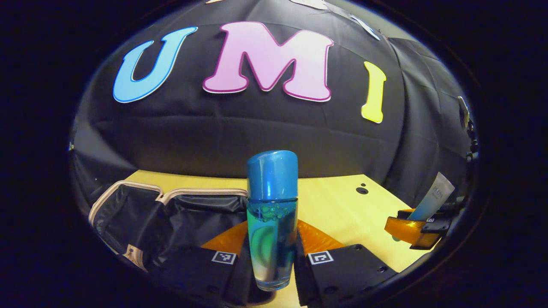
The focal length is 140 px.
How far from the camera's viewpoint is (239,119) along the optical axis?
34.2 centimetres

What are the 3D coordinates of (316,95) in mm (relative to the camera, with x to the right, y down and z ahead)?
(120, -194, 332)

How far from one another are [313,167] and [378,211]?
296mm

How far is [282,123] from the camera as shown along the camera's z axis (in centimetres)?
36.7

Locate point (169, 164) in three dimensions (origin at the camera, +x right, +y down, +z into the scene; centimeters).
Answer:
(-38.6, 3.3, 40.4)

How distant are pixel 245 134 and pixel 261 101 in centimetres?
11.2

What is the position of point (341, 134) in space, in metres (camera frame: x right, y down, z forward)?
(0.231, -0.086, 0.416)

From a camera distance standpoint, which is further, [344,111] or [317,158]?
[317,158]

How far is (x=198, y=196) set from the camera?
282 millimetres

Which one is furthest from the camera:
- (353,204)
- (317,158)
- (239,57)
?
(317,158)

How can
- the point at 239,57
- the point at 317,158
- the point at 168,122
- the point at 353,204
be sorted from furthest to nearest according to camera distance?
the point at 317,158
the point at 353,204
the point at 168,122
the point at 239,57

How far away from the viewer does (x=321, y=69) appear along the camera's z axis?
0.963 feet

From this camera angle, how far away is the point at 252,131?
36.8cm

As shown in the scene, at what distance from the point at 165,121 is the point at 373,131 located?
28.35 inches

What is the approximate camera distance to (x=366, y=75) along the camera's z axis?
1.033 ft

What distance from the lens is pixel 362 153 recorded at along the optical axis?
0.477m

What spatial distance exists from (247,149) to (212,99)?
0.633 ft

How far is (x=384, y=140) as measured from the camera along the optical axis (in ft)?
1.510

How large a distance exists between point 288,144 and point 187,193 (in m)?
0.322

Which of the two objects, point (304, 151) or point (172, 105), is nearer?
point (172, 105)

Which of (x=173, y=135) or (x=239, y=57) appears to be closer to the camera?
(x=239, y=57)

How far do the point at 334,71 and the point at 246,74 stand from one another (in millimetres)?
254

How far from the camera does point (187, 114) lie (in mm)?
302
